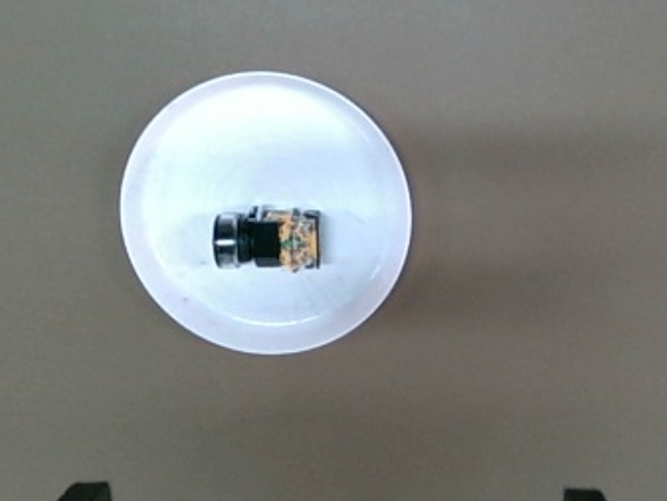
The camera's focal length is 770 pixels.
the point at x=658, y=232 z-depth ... 0.496 m.
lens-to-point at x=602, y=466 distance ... 0.545 m.
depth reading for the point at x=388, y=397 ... 0.543 m.
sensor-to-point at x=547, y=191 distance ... 0.494 m.
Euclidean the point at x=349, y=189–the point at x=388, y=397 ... 0.152 m.
